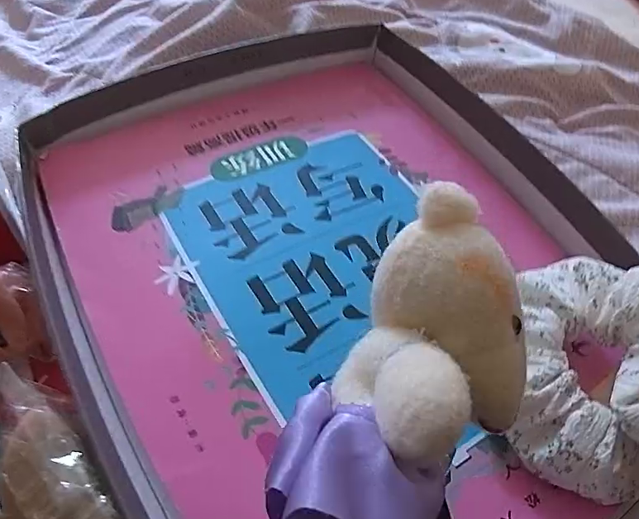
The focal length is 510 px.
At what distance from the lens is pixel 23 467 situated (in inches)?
5.07

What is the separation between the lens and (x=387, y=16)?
374mm

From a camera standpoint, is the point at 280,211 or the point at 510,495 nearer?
the point at 510,495

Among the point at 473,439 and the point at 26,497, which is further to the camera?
the point at 473,439

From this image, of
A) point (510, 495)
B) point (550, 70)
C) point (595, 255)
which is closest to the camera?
point (510, 495)

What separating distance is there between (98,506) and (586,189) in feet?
0.94

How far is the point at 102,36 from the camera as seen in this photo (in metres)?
0.35

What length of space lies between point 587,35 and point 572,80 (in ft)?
0.29

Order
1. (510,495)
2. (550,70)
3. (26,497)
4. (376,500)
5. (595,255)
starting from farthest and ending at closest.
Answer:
(550,70)
(595,255)
(510,495)
(26,497)
(376,500)

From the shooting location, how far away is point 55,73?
318 mm

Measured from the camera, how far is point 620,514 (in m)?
0.15

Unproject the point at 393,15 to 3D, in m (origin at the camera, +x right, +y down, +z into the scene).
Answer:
(0.053, -0.202, 0.378)

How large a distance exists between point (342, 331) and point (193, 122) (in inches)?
5.78

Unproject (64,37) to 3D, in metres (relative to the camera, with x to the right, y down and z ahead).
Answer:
(-0.214, -0.196, 0.361)

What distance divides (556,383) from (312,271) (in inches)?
4.25

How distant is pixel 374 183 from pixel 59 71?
253 mm

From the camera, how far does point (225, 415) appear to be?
17.3 cm

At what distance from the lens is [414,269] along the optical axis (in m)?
0.10

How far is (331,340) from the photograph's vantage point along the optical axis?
194 millimetres

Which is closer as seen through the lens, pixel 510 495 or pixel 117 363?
pixel 510 495

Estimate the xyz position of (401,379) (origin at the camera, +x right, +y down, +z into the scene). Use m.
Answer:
(0.014, 0.020, 0.082)

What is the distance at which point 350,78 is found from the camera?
0.992ft

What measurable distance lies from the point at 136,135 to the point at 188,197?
0.06 meters
